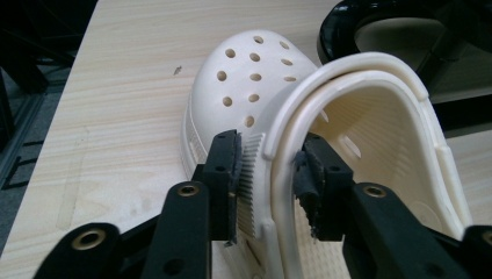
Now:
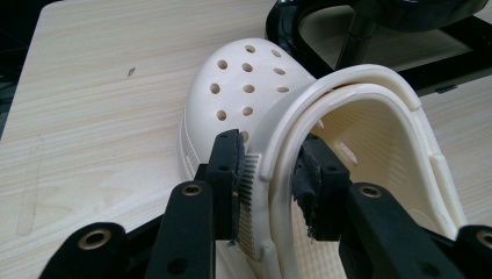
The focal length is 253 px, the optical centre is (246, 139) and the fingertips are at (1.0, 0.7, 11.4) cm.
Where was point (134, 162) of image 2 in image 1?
[174, 166]
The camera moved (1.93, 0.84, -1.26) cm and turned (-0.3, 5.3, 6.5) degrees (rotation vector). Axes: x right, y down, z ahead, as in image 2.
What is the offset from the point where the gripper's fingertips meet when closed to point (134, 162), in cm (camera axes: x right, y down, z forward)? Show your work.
Match in image 1: (174, 166)
Lens distortion: small
Corrected for the turn = (174, 166) rotated by (0.3, -5.3, -6.5) degrees = (152, 175)
Shift in x = 152 - 134 = 18 px
Pixels from centre = 152 - 246 = -94 px
Depth = (focal length · move right - pixels from centre · move ahead) / shift = (253 · 1.93 - (-94) · (-1.26)) / 18 = (488.29 - 118.44) / 18 = 369.85 / 18 = 20.5 cm
Right of the camera = (x - centre x) · depth / focal length = (134 - 246) · 20.5 / 253 = -9.1 cm
Down from the camera = (y - centre y) · depth / focal length = (162 - 139) · 20.5 / 253 = 1.9 cm
Offset = (right, down, depth) - fingertips = (-9.1, 1.9, 20.5) - (1.0, 0.7, 11.4) = (-10.1, 1.2, 9.1) cm
Between the fingers? no
